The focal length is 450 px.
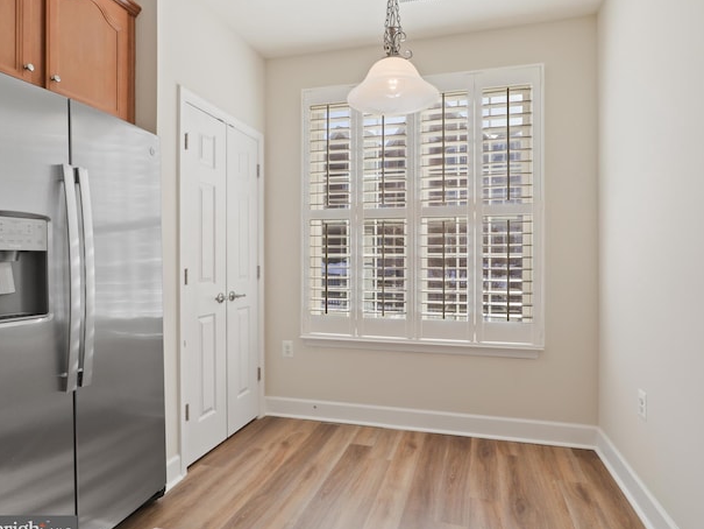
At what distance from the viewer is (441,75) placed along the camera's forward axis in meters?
3.15

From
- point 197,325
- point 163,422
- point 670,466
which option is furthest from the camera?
point 197,325

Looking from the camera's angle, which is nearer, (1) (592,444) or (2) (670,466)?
(2) (670,466)

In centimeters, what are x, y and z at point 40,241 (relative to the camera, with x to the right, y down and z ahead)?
(-108, -8, 158)

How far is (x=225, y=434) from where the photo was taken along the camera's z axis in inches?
117

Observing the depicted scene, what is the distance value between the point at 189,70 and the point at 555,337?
281 centimetres

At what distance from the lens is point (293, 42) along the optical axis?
327 cm

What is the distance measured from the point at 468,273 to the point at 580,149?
1.07 meters

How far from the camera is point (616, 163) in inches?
99.6

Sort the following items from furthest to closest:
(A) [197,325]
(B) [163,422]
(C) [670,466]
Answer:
(A) [197,325], (B) [163,422], (C) [670,466]

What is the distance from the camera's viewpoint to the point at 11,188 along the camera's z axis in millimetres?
1486

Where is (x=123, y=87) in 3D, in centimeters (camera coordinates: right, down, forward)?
(-116, -90, 231)

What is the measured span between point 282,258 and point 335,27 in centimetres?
168

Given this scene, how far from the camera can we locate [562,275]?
294 centimetres

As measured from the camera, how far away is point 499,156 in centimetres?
303

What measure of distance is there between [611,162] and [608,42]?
734 mm

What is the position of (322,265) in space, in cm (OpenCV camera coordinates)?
(-22, 0, 342)

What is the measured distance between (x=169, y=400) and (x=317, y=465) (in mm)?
925

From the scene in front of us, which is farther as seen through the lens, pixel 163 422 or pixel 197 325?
pixel 197 325

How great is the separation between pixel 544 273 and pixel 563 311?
28 cm

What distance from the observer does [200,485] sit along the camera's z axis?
2.42 metres

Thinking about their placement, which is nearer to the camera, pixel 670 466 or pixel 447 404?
pixel 670 466

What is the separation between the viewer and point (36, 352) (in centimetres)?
155
